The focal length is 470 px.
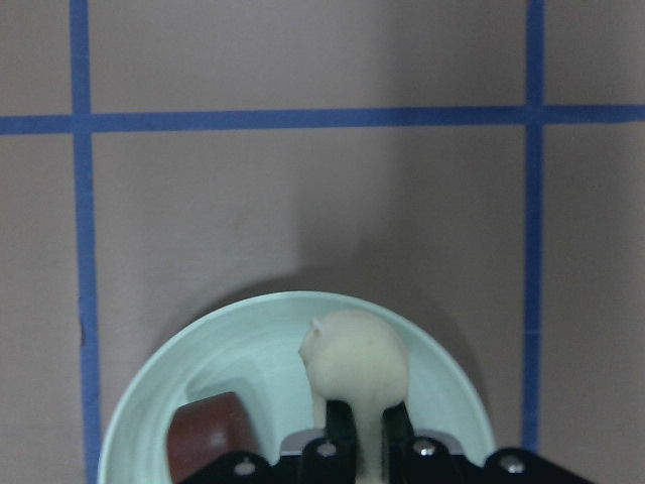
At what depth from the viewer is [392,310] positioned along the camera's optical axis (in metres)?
0.254

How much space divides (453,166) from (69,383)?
23.9 cm

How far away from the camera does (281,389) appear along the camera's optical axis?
25.1cm

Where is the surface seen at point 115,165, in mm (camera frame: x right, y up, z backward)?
(-112, 40, -247)

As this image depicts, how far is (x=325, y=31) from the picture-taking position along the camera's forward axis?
24.5 cm

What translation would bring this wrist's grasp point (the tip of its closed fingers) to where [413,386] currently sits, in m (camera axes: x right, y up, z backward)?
(0.035, -0.020, -0.089)

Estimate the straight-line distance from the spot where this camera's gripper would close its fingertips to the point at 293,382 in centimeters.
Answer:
9.7

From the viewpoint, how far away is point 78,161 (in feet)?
0.809

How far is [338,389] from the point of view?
150 millimetres

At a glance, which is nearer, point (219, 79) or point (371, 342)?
point (371, 342)

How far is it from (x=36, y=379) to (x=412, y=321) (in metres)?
0.207

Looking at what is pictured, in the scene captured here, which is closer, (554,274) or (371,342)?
(371,342)

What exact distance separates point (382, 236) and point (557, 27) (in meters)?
0.145

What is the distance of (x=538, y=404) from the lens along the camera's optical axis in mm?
258

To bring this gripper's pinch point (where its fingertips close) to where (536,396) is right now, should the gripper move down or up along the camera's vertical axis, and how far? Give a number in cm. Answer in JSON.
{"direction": "down", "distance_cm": 2.8}

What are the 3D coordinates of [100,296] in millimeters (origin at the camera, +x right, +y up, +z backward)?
(-122, -30, -251)

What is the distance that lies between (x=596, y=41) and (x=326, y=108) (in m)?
0.149

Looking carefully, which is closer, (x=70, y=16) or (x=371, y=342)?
(x=371, y=342)

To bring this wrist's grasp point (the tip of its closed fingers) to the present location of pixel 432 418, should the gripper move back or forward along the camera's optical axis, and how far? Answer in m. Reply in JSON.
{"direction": "forward", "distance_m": 0.089}

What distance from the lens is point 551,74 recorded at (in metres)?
0.249

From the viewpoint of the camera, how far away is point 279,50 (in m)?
0.245

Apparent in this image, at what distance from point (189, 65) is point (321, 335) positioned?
0.541 ft

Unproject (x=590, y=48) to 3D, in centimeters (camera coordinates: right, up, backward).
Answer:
(14.1, 10.3, -24.8)

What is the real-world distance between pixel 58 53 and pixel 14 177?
0.069 meters

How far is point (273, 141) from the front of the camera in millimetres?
248
